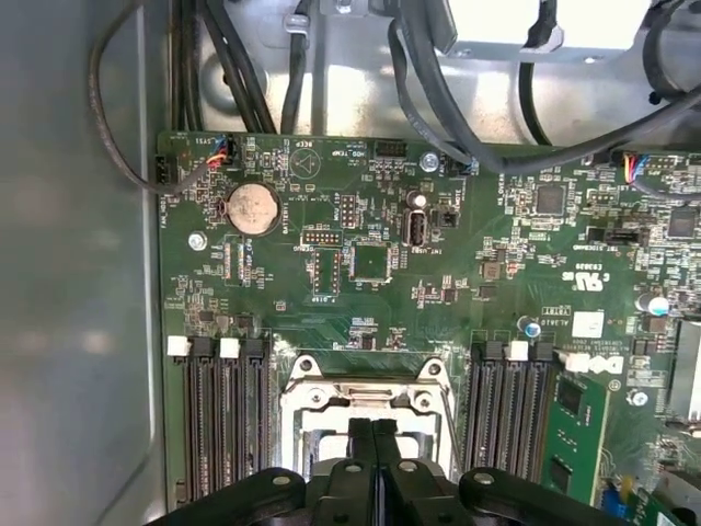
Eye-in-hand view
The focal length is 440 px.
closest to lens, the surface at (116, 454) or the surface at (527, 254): surface at (116, 454)
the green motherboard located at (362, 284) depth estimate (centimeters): 18
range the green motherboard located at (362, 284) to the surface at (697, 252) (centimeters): 14
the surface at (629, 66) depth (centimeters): 19
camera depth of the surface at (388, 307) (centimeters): 19
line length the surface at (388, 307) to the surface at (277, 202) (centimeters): 6
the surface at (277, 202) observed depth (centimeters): 17
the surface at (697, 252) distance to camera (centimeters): 18
